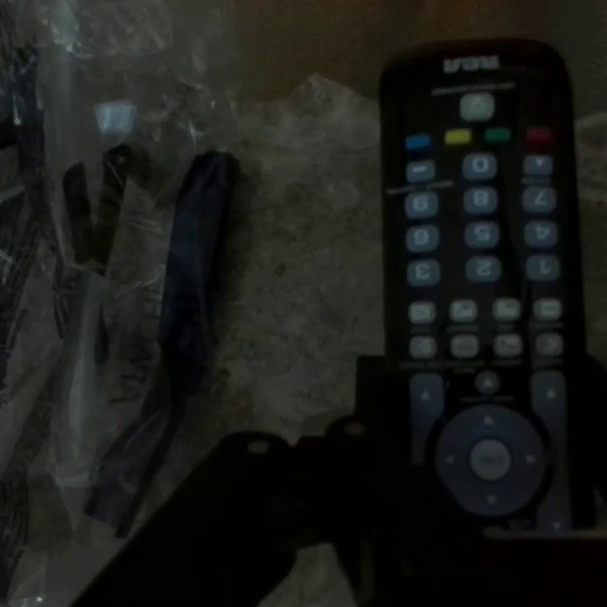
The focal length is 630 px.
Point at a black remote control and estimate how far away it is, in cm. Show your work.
Pixel: (484, 316)
Opposite edges: (385, 290), (581, 286)
Span in pixels = √((581 - 385)² + (290 - 286)²) = 196 px
Actual span ≈ 4.6 cm
Depth = focal length × actual span / span in pixels = 630 × 4.6 / 196 = 14.8 cm
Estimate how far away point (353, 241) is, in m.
0.203
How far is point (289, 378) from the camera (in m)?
0.202
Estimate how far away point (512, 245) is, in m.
0.148
